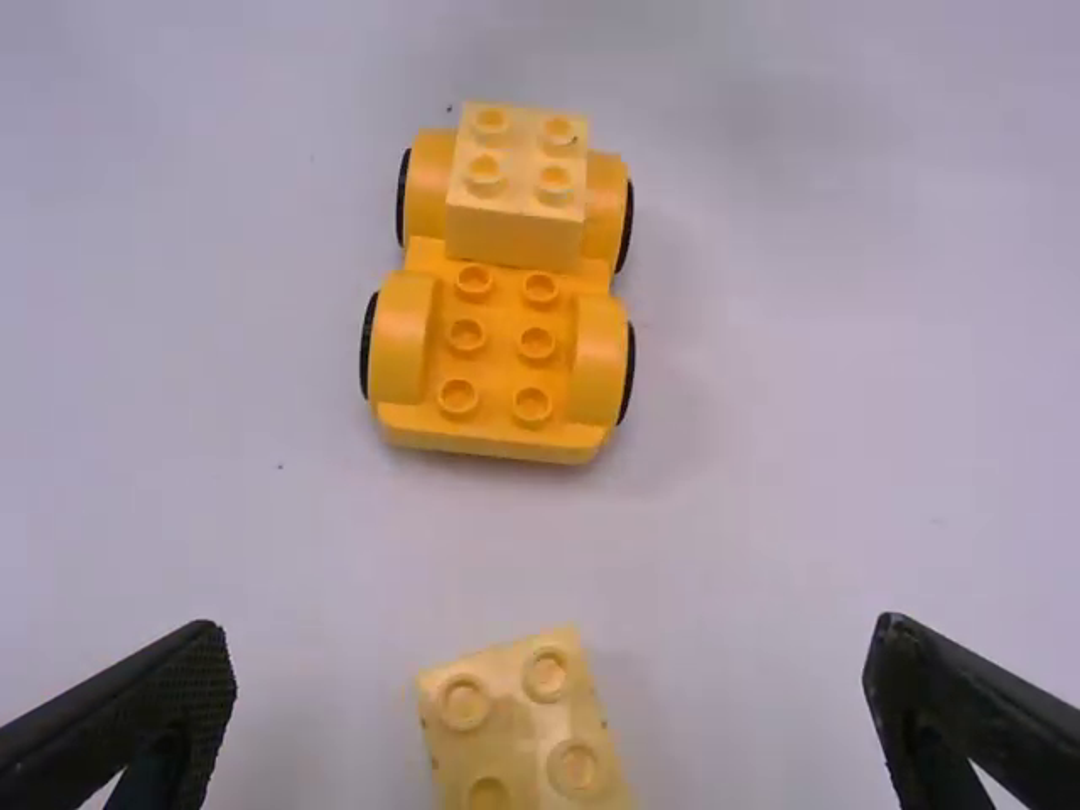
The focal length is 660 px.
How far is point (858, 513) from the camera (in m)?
0.167
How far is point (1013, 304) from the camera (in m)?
0.207
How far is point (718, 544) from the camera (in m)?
0.159
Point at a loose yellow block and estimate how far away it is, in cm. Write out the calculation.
Location: (520, 728)
Edges: (428, 752), (603, 717)
Size in pixels = sqrt((603 - 428)^2 + (752 - 717)^2) = 178 px
Real size: about 3.2 cm
Distance from the camera = focal length * real size / size in pixels = 660 * 3.2 / 178 = 11.9 cm
